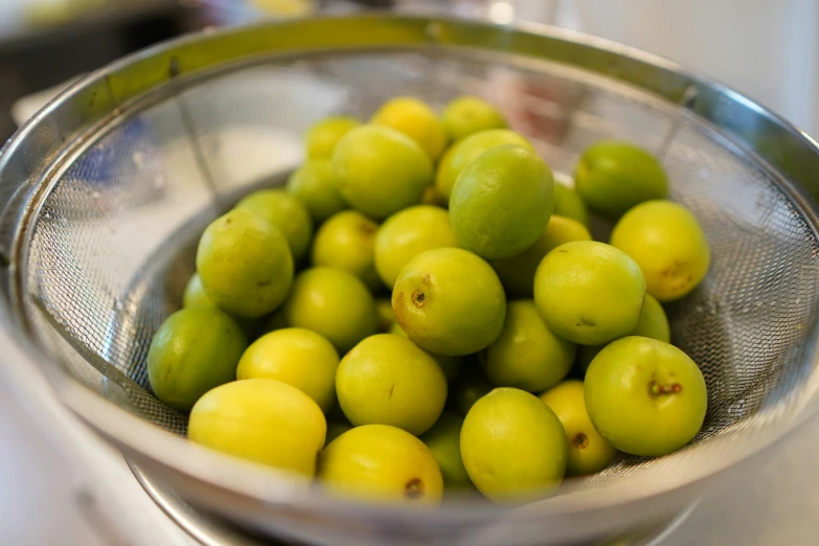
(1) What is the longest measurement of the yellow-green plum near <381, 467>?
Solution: Approx. 32 mm.
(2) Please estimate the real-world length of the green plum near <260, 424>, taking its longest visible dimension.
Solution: Approx. 35 mm.
